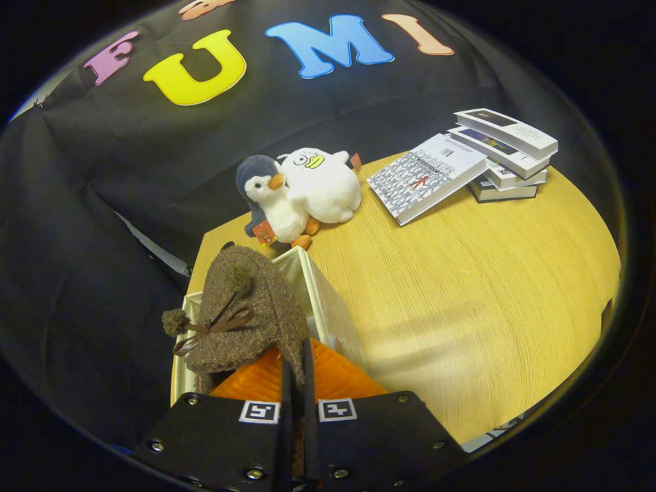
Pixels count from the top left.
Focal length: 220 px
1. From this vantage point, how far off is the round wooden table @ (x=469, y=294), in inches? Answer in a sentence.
The range from the camera to the round wooden table @ (x=469, y=294) is 11.8 in.
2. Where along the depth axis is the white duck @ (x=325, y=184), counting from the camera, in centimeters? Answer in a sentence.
The estimated depth of the white duck @ (x=325, y=184) from the camera is 42.7 cm.
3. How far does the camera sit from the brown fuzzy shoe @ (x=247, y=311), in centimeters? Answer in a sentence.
Relative to the camera, the brown fuzzy shoe @ (x=247, y=311) sits at a depth of 13.1 cm.
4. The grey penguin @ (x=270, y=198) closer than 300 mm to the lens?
No
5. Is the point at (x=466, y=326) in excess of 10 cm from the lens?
Yes
